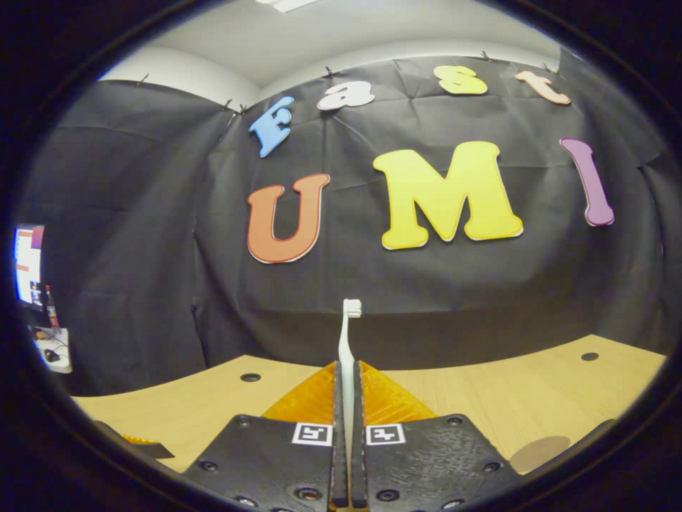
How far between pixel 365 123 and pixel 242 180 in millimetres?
552

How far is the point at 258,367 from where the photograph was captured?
580 mm

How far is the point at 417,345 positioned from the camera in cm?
50.9

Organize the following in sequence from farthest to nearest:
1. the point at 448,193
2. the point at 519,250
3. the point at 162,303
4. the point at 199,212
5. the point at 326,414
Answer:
1. the point at 199,212
2. the point at 162,303
3. the point at 448,193
4. the point at 519,250
5. the point at 326,414

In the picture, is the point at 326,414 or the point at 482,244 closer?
the point at 326,414

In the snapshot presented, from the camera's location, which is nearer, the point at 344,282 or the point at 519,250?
the point at 519,250

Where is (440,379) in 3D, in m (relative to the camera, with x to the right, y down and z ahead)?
(0.229, 0.325, 0.419)

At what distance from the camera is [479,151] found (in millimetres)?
484

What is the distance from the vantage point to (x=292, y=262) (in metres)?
0.678

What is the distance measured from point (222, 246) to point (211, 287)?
0.188 meters

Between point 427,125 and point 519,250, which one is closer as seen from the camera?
point 519,250

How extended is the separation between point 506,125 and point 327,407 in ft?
2.744

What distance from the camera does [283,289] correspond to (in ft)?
2.200

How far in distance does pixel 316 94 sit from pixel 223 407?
128.0 centimetres

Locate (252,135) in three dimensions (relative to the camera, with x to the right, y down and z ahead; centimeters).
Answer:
(-44.1, -67.1, 90.9)

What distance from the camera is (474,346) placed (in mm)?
453

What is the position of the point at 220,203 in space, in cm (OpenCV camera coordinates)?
(-50.0, -24.6, 82.7)

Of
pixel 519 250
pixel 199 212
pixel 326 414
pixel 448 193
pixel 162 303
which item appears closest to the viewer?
pixel 326 414

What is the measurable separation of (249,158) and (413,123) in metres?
0.697

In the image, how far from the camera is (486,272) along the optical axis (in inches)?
17.98

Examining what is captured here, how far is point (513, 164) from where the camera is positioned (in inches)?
17.11

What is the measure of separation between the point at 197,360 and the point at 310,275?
660mm

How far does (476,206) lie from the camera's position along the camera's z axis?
0.484 m
